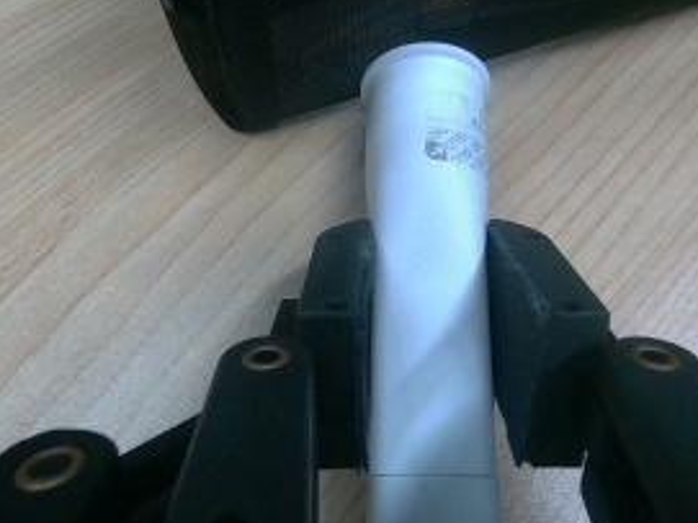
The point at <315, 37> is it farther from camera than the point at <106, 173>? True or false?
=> False.
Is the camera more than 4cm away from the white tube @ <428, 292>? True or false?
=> True.
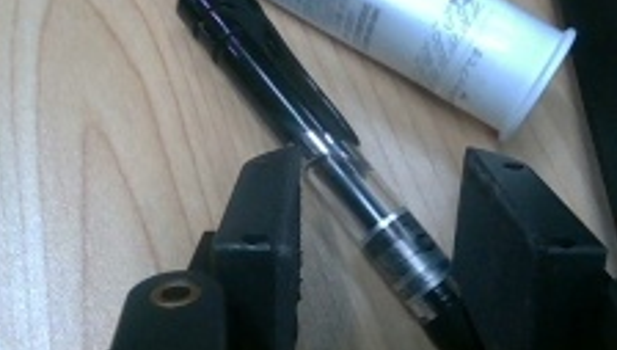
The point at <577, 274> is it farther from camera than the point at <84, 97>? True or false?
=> False.
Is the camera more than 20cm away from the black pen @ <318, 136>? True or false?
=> False.
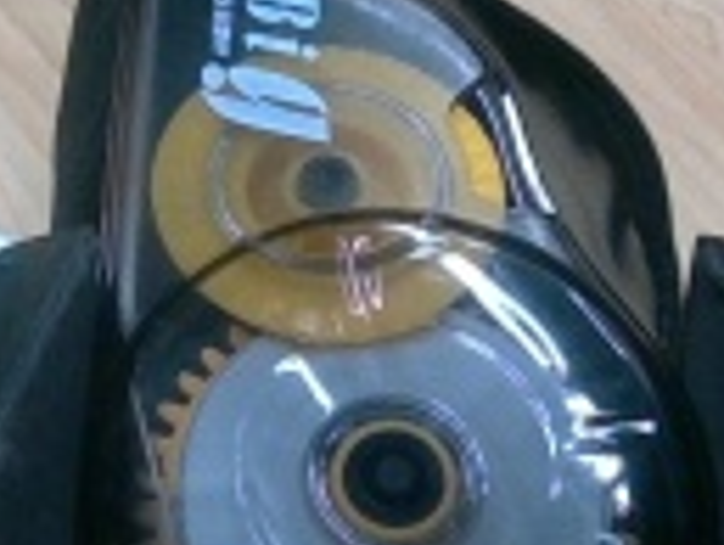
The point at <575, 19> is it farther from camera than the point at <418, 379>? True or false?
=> True.
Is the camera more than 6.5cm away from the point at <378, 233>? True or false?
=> True.
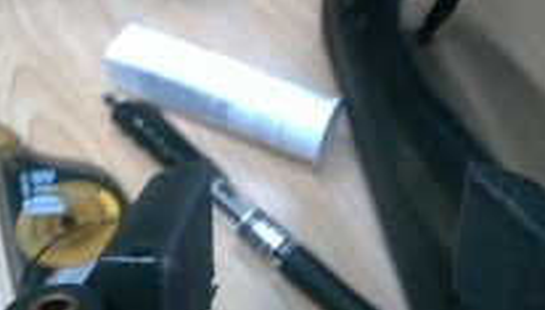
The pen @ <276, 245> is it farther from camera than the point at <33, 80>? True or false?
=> False.
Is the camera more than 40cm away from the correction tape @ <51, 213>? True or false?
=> False.
